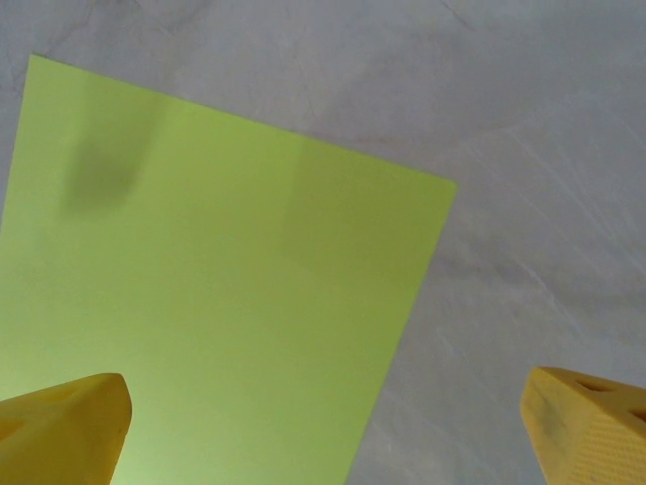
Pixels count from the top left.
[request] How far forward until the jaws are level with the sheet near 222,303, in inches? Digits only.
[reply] 2.3
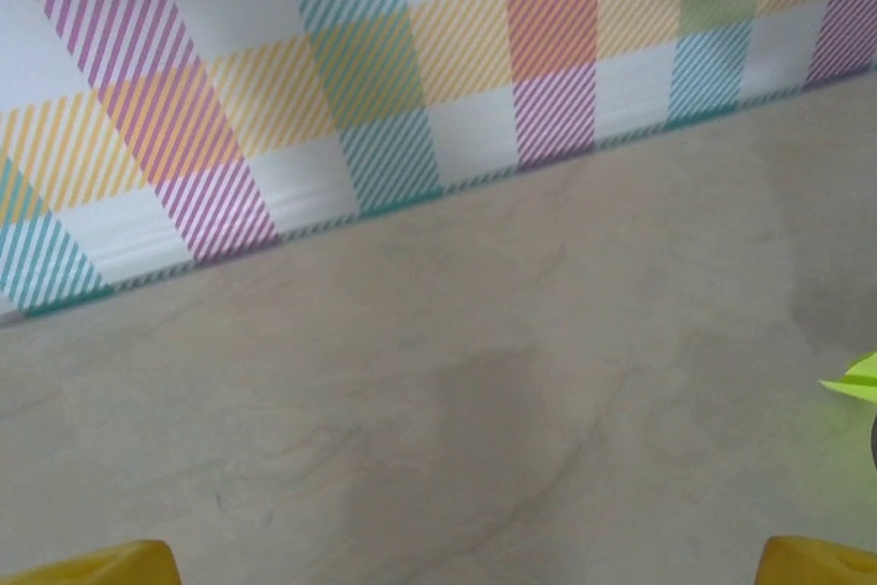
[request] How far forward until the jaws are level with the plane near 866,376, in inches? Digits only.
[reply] 9.5
